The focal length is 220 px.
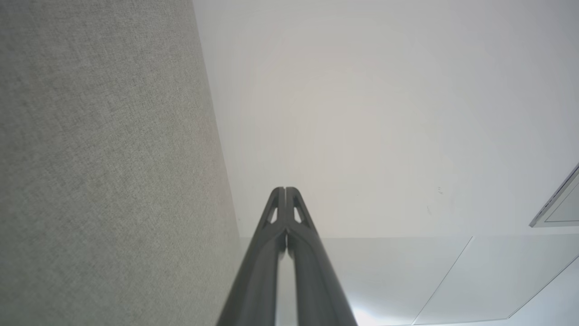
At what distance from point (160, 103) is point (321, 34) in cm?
38.8

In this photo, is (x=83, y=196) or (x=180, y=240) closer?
(x=83, y=196)

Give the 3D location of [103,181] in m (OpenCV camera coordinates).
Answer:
(-0.137, 0.019, 0.161)

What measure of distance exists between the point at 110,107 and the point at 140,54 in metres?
0.067

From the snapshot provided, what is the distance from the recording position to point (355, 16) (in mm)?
461

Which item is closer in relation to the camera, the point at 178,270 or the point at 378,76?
the point at 178,270

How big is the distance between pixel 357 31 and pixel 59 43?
19.40 inches

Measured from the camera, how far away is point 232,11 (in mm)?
462

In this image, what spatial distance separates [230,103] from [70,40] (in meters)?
0.440

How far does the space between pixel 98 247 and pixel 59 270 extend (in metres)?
0.027

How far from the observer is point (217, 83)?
0.543 m

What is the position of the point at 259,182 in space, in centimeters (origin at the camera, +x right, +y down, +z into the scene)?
(-9.3, 8.4, 70.9)

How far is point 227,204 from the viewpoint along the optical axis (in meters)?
0.475

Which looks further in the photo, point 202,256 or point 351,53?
point 351,53

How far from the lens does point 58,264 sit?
128mm

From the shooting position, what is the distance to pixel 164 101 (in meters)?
0.240

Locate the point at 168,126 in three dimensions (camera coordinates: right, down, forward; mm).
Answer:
(-134, -33, 244)

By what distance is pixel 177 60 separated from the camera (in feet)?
0.886

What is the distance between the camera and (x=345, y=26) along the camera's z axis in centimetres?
47.2

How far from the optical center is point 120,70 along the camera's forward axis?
0.585 feet

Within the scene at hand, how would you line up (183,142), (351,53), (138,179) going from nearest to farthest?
(138,179), (183,142), (351,53)

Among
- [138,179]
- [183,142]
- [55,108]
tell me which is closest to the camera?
[55,108]

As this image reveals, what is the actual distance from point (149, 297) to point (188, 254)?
0.075 m
